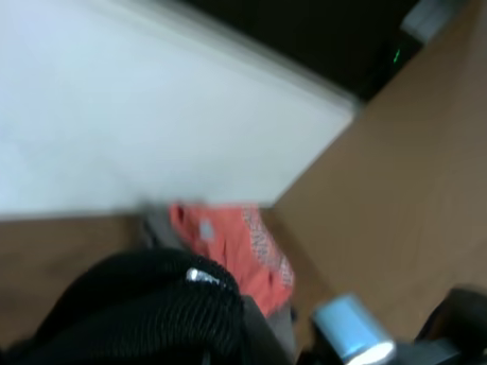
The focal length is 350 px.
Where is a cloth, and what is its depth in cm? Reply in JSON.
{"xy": [225, 233], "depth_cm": 59.9}
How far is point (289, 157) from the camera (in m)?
0.89
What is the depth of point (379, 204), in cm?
85.0
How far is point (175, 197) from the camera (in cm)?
75.0
